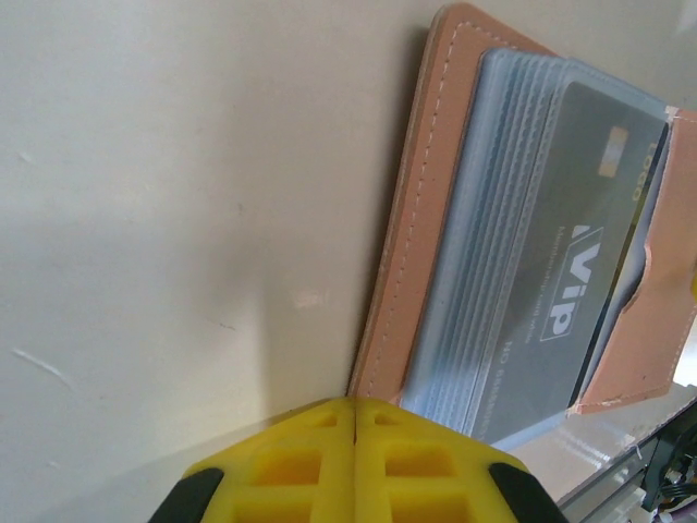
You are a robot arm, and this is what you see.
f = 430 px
Prompt: distance from point (527, 137) to point (295, 39) (inches)? Leave out the unit.
Response: 1.8

Prompt: Determine whether point (559, 410) is located at a distance greater than 4 in from the camera.
Response: yep

Prompt: I need to know which of point (529, 21) and point (665, 465) is farther from the camera.
Response: point (665, 465)

Prompt: How long would a straight line from point (529, 21) to point (525, 89) be (inches)? Leave out the unit.
Response: 1.0

Prompt: Where along the depth axis is point (527, 137), counting from the camera (inches)? Leave out the unit.
Response: 3.2

